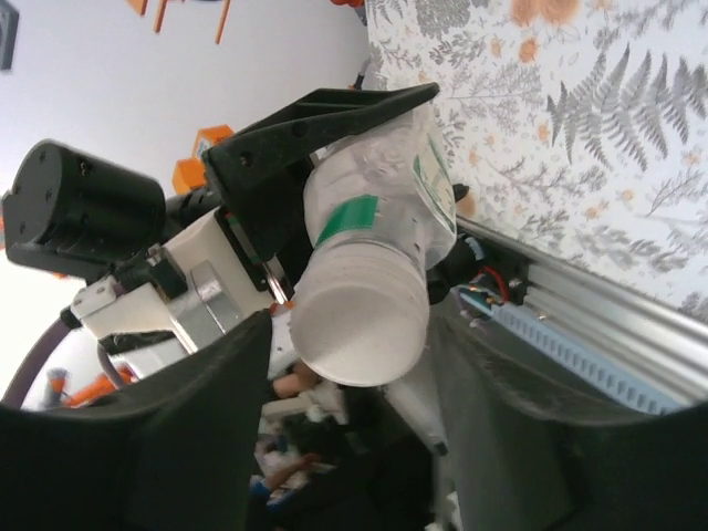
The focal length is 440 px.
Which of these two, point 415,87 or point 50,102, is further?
point 50,102

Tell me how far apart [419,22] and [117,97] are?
0.437 metres

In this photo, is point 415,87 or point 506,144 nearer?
point 415,87

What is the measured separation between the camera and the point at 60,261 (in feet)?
0.799

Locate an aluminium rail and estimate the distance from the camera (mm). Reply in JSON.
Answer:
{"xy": [597, 321], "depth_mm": 456}

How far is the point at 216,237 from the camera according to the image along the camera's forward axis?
0.211m

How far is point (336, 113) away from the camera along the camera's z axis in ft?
0.717

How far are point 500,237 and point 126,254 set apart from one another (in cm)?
43.9

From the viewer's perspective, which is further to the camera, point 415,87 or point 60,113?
point 60,113

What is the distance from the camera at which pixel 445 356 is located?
12.1 centimetres

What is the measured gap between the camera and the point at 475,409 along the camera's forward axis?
0.303 feet

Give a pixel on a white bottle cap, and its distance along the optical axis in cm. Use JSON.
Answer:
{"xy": [360, 321], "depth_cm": 11.8}

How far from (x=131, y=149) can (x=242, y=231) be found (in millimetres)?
540

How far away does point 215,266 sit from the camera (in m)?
0.205

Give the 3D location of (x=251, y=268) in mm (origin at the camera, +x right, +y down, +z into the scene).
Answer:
(-55, 2, 228)

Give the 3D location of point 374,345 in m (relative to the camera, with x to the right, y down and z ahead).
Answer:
(0.005, 0.023, 0.121)

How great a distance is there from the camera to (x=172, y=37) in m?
0.625

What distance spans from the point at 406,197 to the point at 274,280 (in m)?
0.099

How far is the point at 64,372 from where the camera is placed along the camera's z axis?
2.412 feet
